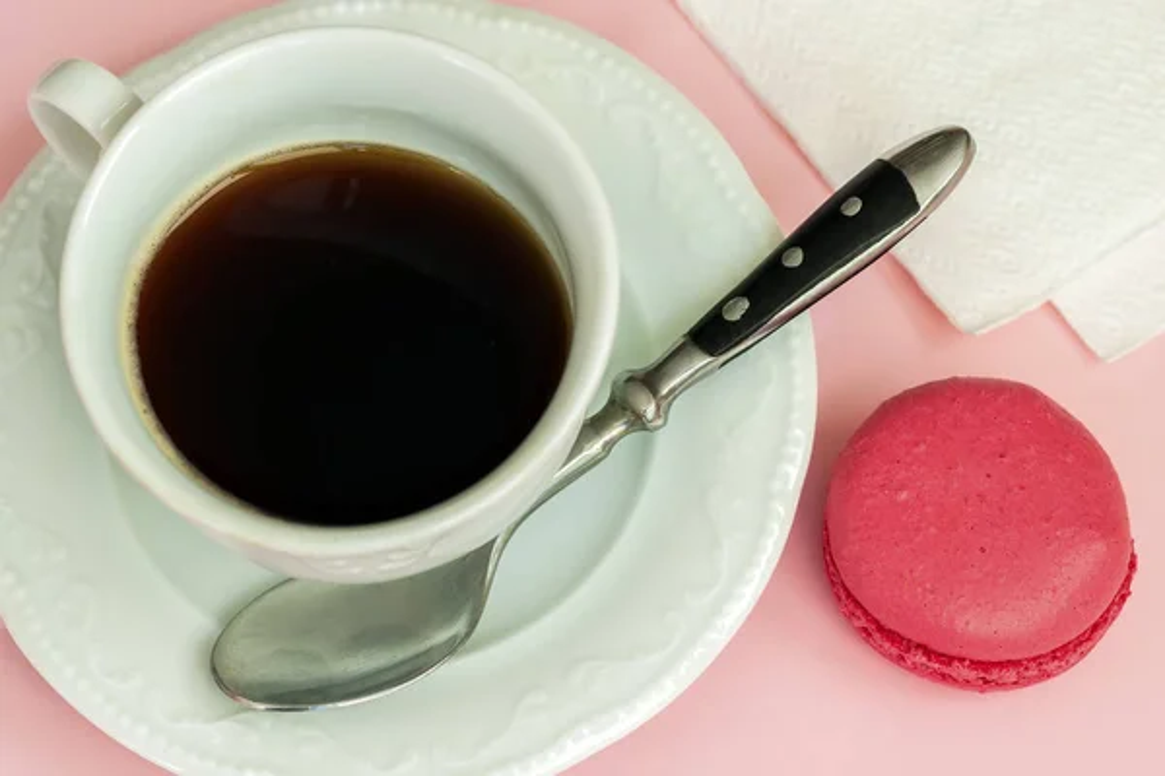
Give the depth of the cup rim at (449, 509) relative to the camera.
About 25.3 cm
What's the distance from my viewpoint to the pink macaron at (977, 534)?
About 30.3 cm
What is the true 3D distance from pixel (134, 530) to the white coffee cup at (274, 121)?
About 6.7 cm
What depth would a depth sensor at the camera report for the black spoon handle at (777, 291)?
About 29.1 cm
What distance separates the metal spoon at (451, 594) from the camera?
About 29.2 cm
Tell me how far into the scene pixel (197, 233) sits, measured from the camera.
About 28.2 cm
